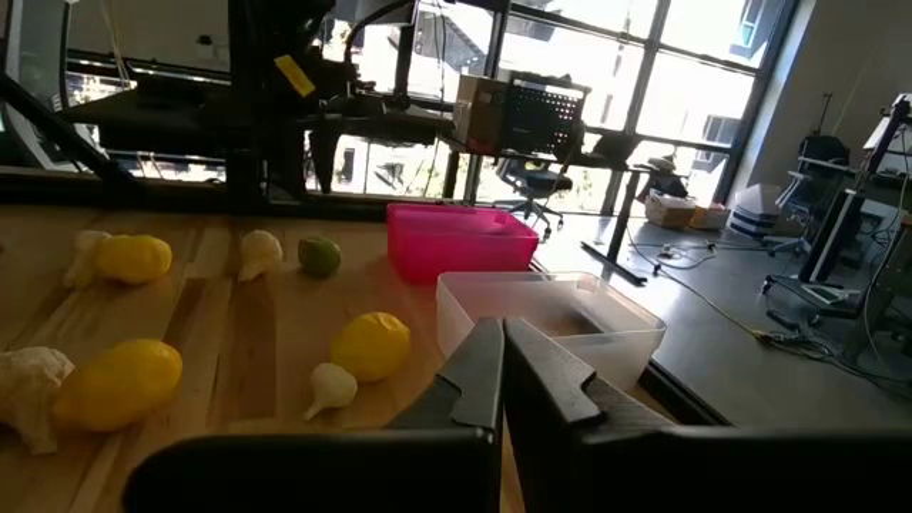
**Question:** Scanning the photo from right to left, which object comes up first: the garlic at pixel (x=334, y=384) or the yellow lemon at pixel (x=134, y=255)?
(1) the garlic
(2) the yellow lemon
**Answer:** (1)

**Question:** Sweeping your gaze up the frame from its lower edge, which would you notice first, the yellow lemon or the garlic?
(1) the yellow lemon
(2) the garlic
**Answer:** (2)

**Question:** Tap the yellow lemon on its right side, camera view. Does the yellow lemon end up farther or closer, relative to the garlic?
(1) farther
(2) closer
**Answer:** (1)

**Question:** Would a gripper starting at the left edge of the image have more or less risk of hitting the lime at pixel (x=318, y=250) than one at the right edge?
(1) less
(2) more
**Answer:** (2)

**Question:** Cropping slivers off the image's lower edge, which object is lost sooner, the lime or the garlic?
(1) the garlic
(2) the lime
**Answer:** (1)

